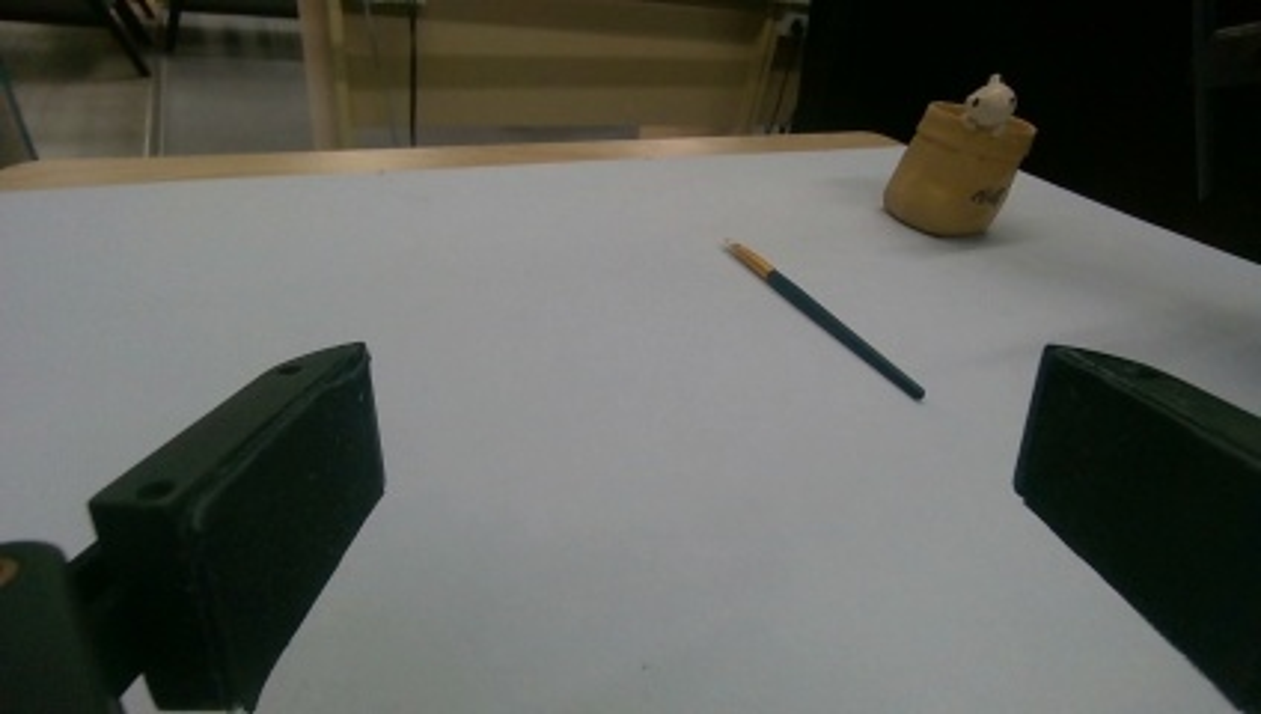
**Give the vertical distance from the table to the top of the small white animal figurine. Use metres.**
0.097 m

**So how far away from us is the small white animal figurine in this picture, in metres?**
0.402 m

